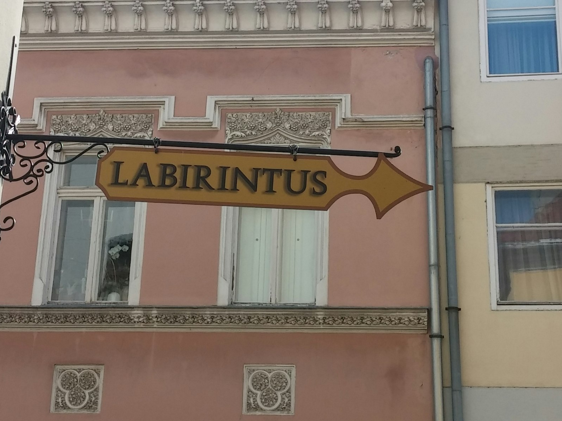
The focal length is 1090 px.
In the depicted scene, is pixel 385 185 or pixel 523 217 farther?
pixel 523 217

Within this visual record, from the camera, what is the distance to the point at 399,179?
6.87 metres

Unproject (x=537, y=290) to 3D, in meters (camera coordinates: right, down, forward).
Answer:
(3.01, 0.93, 12.88)

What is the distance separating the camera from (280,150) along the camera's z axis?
21.6 feet

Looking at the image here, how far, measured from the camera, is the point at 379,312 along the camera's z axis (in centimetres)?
1275

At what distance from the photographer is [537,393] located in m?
12.3

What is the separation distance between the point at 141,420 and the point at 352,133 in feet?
14.2

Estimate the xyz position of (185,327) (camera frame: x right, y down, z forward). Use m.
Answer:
(-1.13, 1.38, 12.97)

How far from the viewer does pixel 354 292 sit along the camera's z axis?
42.6 feet

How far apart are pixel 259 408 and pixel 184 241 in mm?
2274

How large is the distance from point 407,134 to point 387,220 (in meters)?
1.16

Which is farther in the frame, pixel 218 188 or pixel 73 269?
pixel 73 269

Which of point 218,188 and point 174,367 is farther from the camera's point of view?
point 174,367

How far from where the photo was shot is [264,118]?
13869mm

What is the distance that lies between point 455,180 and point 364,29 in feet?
7.89

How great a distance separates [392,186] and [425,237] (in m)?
6.36

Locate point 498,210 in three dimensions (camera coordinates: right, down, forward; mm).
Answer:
(2639, 1, 13306)

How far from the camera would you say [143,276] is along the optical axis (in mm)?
13339

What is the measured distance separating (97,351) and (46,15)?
15.6 feet

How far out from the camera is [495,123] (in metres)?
13.5

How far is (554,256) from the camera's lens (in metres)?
13.0
